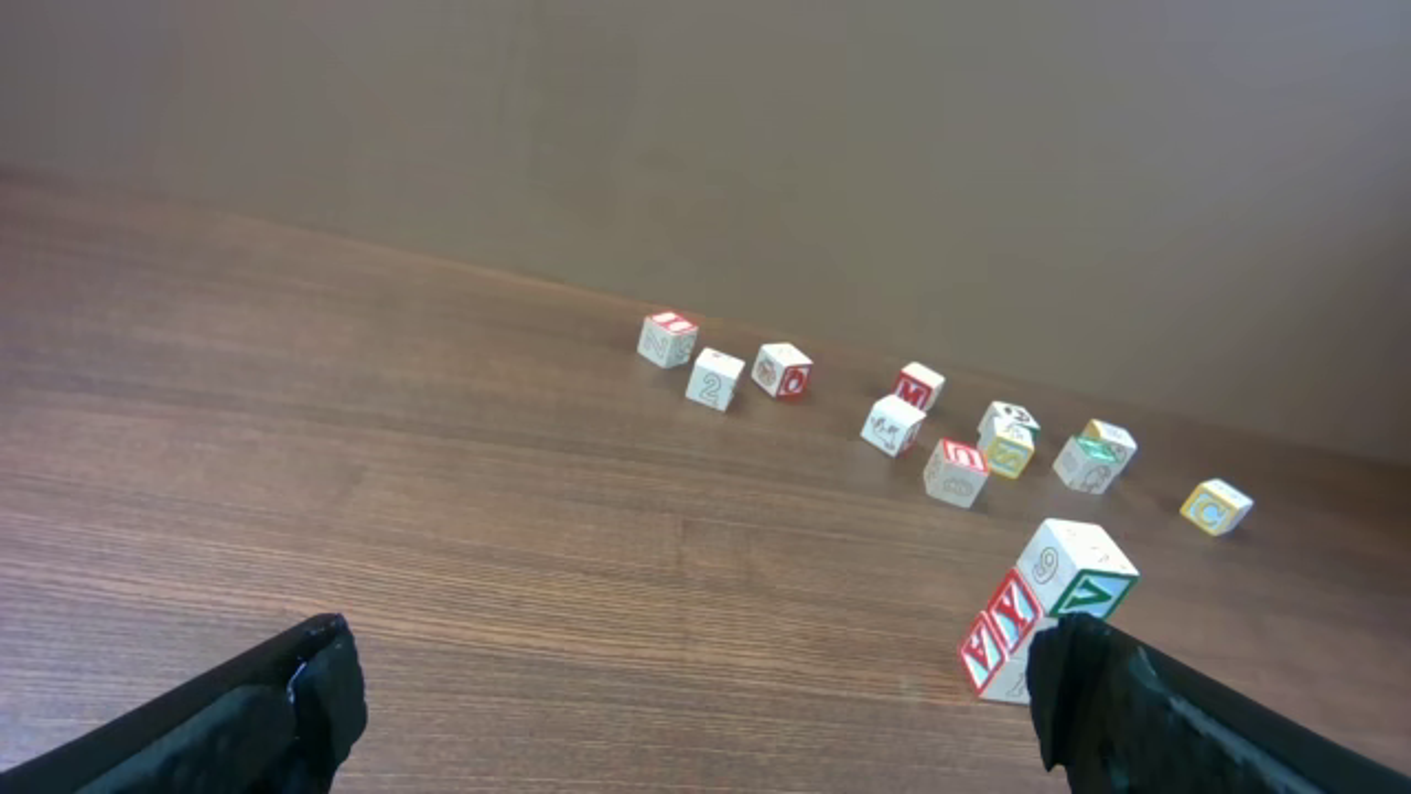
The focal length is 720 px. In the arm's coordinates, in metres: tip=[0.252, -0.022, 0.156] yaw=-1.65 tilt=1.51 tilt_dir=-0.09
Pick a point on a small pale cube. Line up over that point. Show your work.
Small pale cube: pixel (957, 470)
Going straight down, the gripper lands: below the picture
Gap right in the picture ≈ 0.209 m
Gap up in the picture ≈ 0.316 m
Picture right, in the arm's axes = (cos(yaw), sin(yaw)) = (cos(-1.65), sin(-1.65)) = (-0.079, -0.997)
Picture up, in the arm's axes = (-sin(yaw), cos(yaw)) = (0.997, -0.079)
Move = gap right · picture right + gap up · picture up = 0.209 · (-0.079, -0.997) + 0.316 · (0.997, -0.079) = (0.299, -0.233) m
Goal = tip + move = (0.252, -0.022) + (0.299, -0.233) = (0.551, -0.255) m
Length of the move = √(0.299² + (-0.233)²) = 0.379 m
Lined up before the move (within 0.02 m)? 0.379 ≥ 0.02, so no
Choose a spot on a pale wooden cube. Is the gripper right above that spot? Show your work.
Pale wooden cube: pixel (717, 371)
Going straight down, the gripper lands: below the picture
Gap right in the picture ≈ 0.046 m
Gap up in the picture ≈ 0.367 m
Picture right, in the arm's axes = (cos(yaw), sin(yaw)) = (cos(-1.65), sin(-1.65)) = (-0.079, -0.997)
Picture up, in the arm's axes = (-sin(yaw), cos(yaw)) = (0.997, -0.079)
Move = gap right · picture right + gap up · picture up = 0.046 · (-0.079, -0.997) + 0.367 · (0.997, -0.079) = (0.362, -0.075) m
Goal = tip + move = (0.252, -0.022) + (0.362, -0.075) = (0.614, -0.097) m
Length of the move = √(0.362² + (-0.075)²) = 0.370 m
Lined up (within 0.02 m)? 0.370 ≥ 0.02, so no
